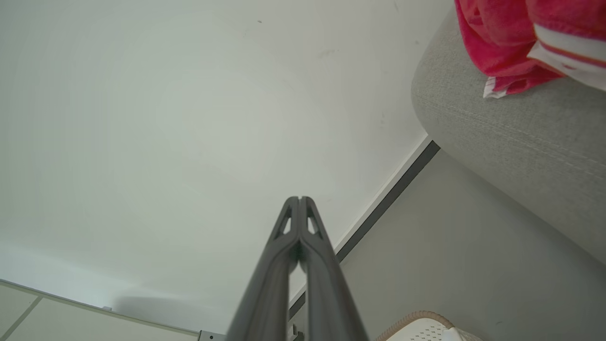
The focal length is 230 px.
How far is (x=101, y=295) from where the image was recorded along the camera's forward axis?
92.6 centimetres

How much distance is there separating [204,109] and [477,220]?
70.7cm

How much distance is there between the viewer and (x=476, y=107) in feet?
0.761

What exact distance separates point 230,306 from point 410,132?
98.9 cm

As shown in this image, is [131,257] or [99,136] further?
[131,257]

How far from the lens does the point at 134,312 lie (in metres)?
0.992

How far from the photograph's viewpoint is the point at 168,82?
54.8cm

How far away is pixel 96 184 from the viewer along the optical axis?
0.669 metres

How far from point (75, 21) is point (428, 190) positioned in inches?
37.60

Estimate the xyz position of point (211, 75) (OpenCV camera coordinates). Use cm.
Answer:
(-20.7, -27.2, 54.5)

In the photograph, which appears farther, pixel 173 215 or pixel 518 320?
pixel 173 215

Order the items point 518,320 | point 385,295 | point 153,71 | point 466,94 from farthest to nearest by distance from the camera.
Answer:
point 385,295
point 153,71
point 518,320
point 466,94

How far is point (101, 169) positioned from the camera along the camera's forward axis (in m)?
0.645

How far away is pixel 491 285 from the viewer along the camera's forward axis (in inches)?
17.08

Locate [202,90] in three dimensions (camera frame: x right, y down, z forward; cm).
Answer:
(-23.6, -24.2, 56.3)

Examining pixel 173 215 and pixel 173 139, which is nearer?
pixel 173 139

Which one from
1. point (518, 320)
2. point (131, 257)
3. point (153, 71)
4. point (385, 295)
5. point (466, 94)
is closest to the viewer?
point (466, 94)

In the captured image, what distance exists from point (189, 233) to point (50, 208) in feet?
1.379

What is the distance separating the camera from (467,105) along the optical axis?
24.4cm

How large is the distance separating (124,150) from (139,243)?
352mm

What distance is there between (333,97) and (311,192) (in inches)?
11.39

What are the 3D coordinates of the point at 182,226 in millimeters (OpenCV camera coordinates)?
(-391, 126, 772)

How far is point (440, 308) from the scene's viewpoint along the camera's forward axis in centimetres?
50.6
